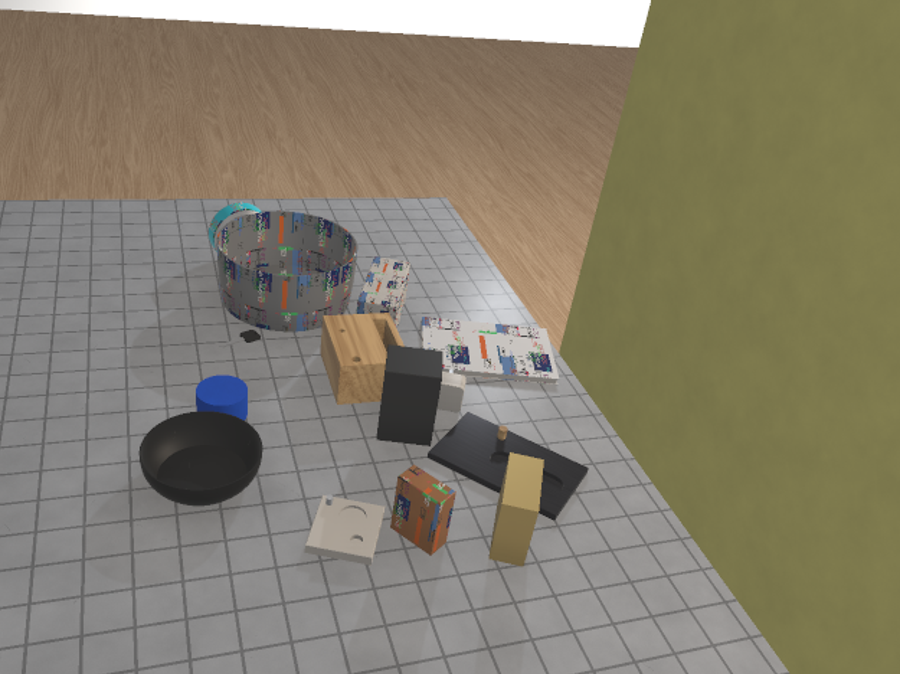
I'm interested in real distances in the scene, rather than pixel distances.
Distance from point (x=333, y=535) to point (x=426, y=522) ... 4 in
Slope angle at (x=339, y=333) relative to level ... 1 degree
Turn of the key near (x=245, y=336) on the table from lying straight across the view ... 43 degrees
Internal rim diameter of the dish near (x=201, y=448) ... 5 in
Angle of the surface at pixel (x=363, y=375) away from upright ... 0 degrees
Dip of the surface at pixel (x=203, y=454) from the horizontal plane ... 0 degrees
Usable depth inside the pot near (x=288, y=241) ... 3 in
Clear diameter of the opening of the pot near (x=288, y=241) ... 7 in
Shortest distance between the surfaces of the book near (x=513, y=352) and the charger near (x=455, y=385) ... 1 in
